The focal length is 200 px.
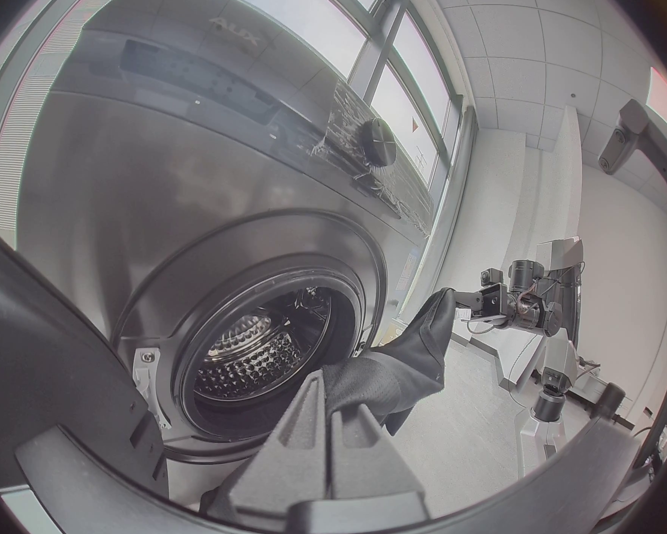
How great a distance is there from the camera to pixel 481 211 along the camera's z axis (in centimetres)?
194.9

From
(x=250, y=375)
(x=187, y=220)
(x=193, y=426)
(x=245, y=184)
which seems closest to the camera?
(x=187, y=220)

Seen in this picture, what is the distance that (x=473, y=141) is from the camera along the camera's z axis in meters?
1.95

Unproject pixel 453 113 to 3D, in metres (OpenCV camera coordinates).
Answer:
(1.450, -1.824, 1.758)

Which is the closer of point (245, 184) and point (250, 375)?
point (245, 184)

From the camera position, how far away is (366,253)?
29.5 centimetres

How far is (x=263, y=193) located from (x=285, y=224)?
0.04 m

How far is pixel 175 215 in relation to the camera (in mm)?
107

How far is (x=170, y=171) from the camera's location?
94 mm

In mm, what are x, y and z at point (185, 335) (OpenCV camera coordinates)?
(-132, 61, 142)

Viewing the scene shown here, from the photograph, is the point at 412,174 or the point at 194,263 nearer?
the point at 194,263

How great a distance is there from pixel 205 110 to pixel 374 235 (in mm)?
243

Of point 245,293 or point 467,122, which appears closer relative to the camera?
point 245,293

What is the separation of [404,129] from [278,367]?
1727 mm

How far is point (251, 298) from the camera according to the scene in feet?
0.59

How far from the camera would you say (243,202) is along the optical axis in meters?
0.14

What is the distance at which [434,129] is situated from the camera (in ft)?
5.10

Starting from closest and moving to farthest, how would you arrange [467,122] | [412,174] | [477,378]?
[412,174] → [477,378] → [467,122]

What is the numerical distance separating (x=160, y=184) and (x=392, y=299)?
0.43 metres

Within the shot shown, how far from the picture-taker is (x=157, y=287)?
114 mm

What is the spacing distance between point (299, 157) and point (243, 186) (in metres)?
0.06

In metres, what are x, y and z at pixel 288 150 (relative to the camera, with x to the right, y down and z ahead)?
(-0.036, -0.096, 0.146)

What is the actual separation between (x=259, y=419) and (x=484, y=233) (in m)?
2.58
